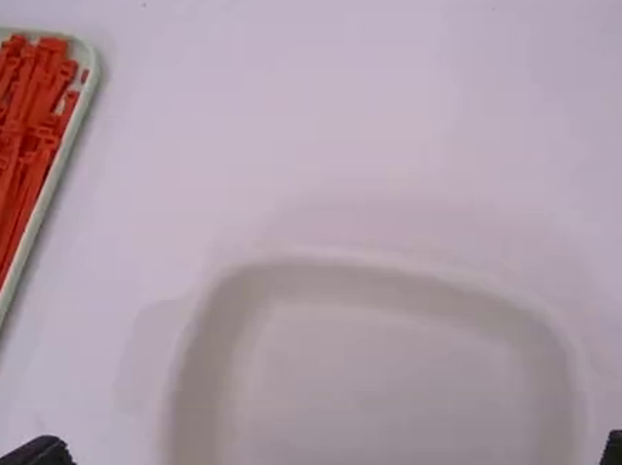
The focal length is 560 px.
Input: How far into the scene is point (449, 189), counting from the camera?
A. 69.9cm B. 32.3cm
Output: B
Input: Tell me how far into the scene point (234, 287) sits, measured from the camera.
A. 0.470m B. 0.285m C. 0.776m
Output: B
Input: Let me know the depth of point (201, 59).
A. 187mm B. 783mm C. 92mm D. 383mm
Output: D
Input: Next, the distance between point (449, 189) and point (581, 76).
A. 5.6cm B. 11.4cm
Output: B
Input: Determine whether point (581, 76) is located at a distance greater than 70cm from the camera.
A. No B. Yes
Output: A
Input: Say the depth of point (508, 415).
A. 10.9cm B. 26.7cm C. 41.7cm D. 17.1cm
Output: B
